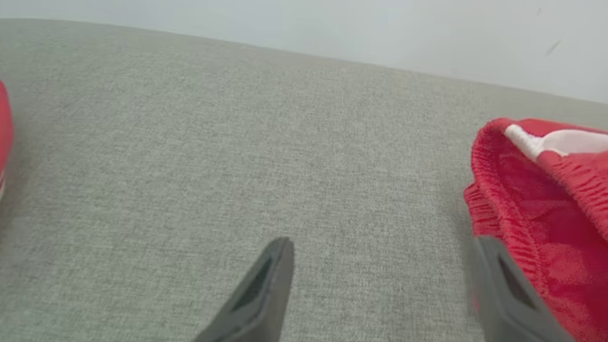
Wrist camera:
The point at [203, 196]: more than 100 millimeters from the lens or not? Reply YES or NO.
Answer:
YES
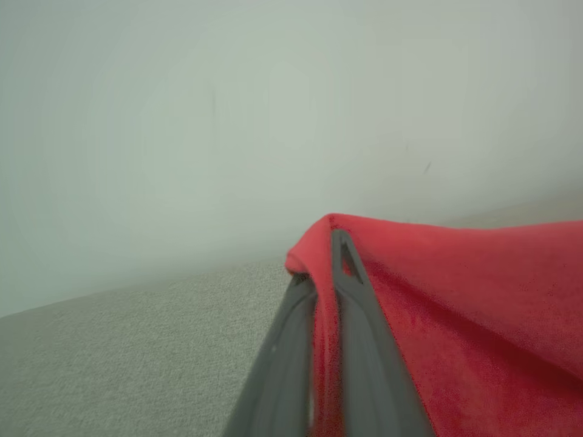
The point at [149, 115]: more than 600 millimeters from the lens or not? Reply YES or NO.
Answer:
NO
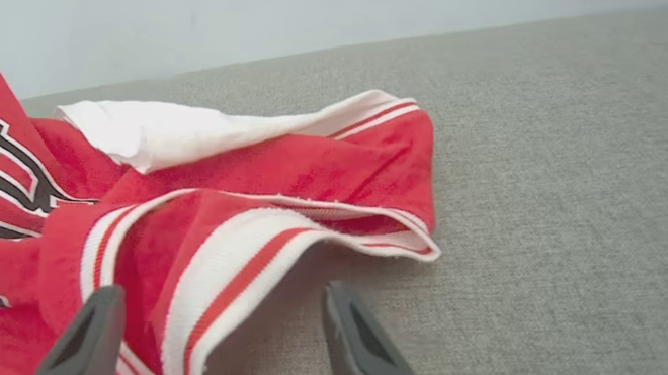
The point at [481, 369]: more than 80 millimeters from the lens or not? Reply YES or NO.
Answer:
YES
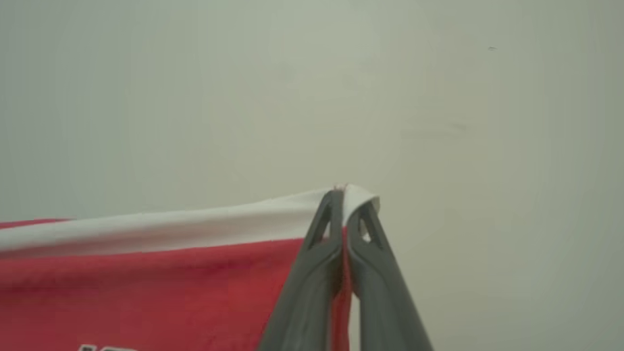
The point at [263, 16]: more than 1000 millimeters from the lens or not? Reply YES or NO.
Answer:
NO
